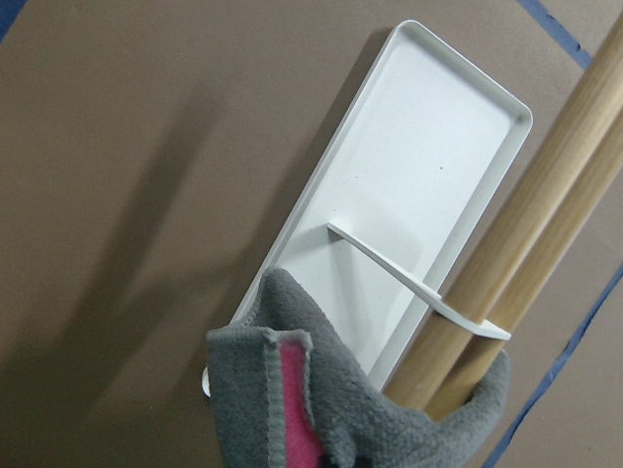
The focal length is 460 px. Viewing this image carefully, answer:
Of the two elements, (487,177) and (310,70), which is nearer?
(310,70)

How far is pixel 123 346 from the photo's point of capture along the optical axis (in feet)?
0.839

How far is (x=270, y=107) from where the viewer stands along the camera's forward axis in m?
0.251

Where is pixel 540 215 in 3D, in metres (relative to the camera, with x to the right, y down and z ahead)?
(0.072, -0.006, 0.145)

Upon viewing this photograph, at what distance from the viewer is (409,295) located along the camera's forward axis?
0.968 ft

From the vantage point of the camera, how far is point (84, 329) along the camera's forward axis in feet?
0.815

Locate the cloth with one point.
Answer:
(391, 424)

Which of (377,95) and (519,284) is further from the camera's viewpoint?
(377,95)

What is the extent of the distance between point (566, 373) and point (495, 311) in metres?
0.207

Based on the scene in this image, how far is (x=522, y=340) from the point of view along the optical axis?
32.7 centimetres

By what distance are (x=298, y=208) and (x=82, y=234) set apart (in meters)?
0.115

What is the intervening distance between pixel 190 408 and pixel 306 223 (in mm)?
130

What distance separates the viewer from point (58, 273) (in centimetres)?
24.0

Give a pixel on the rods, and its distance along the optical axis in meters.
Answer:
[529, 226], 0.145 meters

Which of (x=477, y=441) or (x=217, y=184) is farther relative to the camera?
(x=217, y=184)

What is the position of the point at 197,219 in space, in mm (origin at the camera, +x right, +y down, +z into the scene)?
(-63, -8, 252)

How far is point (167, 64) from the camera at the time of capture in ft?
0.767

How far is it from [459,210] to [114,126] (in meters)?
0.206

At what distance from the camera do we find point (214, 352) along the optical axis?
0.147m
